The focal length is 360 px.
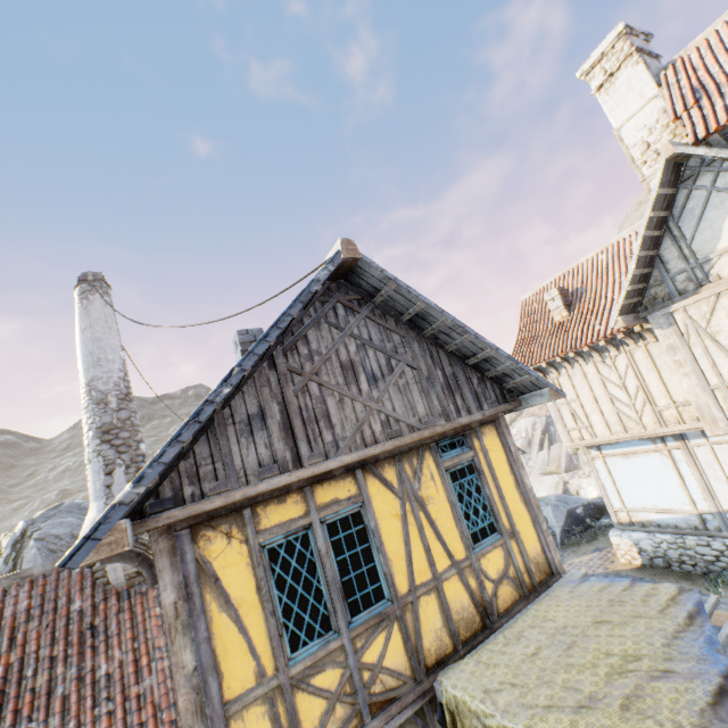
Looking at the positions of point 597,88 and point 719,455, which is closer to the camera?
point 719,455

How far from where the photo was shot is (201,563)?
398cm

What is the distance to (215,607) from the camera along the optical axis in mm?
3920

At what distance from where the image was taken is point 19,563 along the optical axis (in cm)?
1177

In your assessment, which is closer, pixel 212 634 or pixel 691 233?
pixel 212 634

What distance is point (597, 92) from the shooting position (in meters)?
10.8

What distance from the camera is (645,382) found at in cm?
1020

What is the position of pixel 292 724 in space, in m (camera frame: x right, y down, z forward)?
(-0.75, 3.82, 3.86)

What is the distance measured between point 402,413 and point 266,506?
2.32 metres

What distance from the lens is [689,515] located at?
10.3 meters

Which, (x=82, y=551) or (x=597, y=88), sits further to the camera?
(x=597, y=88)

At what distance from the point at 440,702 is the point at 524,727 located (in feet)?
4.86

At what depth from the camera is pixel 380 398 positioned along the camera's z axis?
17.9ft

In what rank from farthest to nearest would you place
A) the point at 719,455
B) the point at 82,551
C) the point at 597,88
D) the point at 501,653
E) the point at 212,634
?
the point at 597,88 > the point at 719,455 > the point at 501,653 > the point at 212,634 > the point at 82,551

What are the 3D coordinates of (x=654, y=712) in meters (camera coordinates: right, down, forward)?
(2.57, 3.08, 3.21)

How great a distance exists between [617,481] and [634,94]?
37.7ft

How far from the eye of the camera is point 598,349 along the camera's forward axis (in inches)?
438

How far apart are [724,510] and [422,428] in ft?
32.5

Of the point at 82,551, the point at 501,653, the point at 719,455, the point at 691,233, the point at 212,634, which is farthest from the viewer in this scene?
the point at 719,455

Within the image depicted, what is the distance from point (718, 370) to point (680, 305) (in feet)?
5.19

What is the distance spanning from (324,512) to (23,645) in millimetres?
6005

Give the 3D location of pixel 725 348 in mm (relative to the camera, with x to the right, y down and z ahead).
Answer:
(7662, -326, 7723)

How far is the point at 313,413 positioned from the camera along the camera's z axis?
4.91 metres
